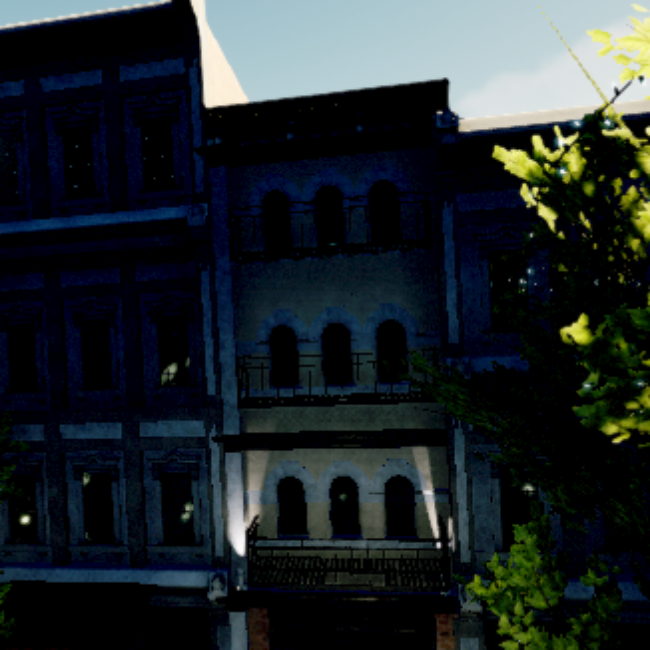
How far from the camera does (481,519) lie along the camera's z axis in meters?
11.4

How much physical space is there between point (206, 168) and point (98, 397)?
4.97m

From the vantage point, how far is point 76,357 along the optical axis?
483 inches

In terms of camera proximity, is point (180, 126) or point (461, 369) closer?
point (461, 369)

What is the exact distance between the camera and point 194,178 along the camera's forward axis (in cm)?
1165

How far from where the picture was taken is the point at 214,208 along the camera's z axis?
11708mm

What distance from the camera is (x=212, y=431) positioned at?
1165 cm

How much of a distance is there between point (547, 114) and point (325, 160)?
368 centimetres

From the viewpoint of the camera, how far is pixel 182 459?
11743 millimetres

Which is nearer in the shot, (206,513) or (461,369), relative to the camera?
(461,369)

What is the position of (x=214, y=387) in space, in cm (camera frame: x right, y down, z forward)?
(-210, 117, 1165)

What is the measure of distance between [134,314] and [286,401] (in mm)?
3607

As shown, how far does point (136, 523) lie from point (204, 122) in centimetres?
763

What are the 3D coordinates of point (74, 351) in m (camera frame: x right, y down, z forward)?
(-5.07, 0.54, 12.32)

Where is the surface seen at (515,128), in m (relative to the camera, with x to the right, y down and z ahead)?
(2.93, -3.10, 10.58)

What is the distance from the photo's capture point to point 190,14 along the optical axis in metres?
11.3

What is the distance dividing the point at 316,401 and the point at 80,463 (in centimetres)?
502

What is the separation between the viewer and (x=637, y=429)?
21.6ft

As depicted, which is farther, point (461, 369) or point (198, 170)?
point (198, 170)

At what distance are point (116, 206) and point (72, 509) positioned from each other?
5.99m

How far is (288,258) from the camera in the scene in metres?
11.5
